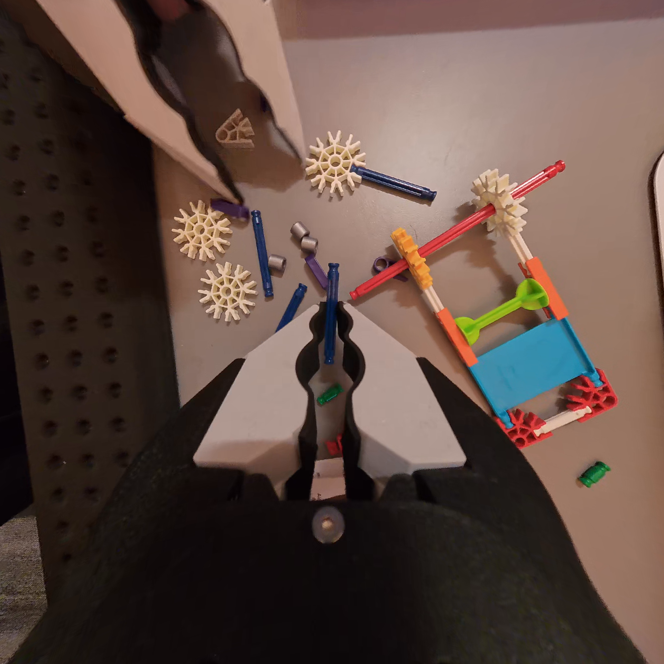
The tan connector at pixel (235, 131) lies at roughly 17.7 cm from the camera.
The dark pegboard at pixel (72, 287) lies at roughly 17.1 cm from the camera.
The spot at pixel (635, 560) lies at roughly 17.3 cm from the camera.
